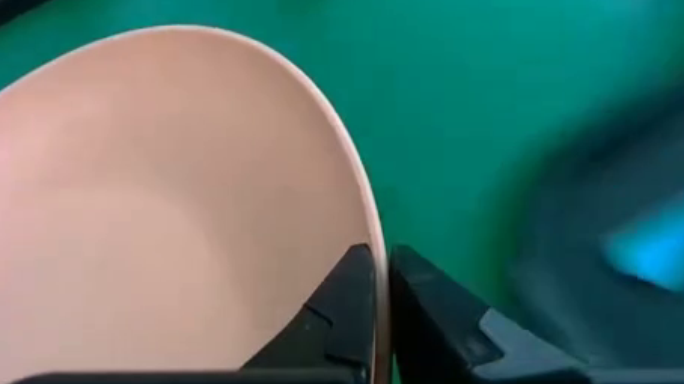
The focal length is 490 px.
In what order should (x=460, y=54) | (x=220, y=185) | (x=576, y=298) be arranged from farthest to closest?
(x=460, y=54) > (x=576, y=298) > (x=220, y=185)

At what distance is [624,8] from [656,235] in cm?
13.0

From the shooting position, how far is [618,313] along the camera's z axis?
187mm

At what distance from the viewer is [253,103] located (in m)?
0.15

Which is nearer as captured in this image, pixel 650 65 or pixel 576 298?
pixel 576 298

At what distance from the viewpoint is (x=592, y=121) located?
0.23m

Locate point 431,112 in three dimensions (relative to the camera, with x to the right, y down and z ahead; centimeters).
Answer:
(4.6, -4.1, 25.4)

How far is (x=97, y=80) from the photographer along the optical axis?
0.18 m

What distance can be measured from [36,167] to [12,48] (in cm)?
27.2

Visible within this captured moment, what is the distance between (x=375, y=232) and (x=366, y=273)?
0.01 meters

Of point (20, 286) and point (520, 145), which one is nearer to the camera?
point (20, 286)

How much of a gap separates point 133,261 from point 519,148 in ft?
0.57

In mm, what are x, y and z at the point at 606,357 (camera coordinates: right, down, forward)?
(98, 61, 181)

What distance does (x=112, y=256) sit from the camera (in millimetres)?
168

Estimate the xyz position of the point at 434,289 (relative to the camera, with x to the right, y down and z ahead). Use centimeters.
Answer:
(1.5, 1.6, 8.1)

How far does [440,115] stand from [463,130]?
1.5 cm

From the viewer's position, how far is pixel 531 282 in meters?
0.20

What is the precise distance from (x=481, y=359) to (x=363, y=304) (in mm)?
22

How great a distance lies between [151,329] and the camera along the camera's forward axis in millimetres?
154

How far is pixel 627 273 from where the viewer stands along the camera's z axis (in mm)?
193

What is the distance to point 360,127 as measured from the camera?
0.26m

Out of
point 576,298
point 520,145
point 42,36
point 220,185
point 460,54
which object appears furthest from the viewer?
point 42,36

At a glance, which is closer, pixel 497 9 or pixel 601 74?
pixel 601 74
